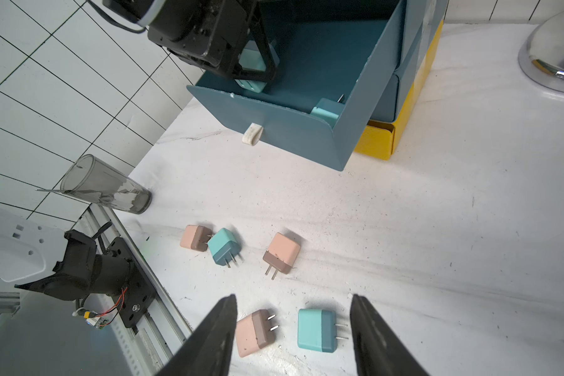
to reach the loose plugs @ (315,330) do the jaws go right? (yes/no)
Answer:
Yes
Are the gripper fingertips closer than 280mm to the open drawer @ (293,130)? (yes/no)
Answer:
Yes
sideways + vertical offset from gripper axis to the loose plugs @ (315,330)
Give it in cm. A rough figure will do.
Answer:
Move the gripper 2cm to the right and 17cm down.
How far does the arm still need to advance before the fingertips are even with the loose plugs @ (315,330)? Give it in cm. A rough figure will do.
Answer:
10cm in the pointing direction.
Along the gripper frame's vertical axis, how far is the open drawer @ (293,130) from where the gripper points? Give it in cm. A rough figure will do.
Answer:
The up/down offset of the open drawer @ (293,130) from the tool axis, in the gripper's own frame, is 5cm up.
